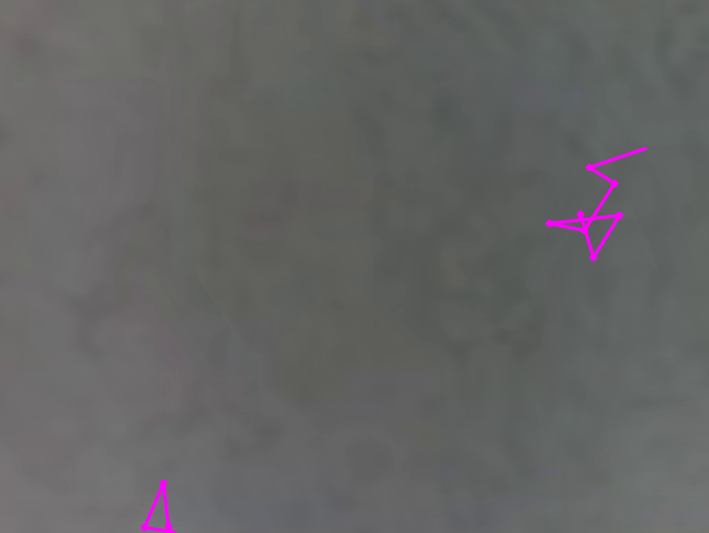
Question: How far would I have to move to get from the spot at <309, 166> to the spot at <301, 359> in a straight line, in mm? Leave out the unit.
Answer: 110

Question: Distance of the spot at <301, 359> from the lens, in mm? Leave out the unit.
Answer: 518

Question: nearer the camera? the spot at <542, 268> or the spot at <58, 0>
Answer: spot at <58, 0>

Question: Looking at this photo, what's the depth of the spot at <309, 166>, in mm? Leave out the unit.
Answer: 502

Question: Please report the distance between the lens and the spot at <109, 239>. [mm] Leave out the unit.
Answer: 463

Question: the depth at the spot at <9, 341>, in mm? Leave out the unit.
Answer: 451

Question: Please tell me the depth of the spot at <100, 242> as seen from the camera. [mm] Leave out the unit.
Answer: 461

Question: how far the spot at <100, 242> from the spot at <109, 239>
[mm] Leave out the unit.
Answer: 5

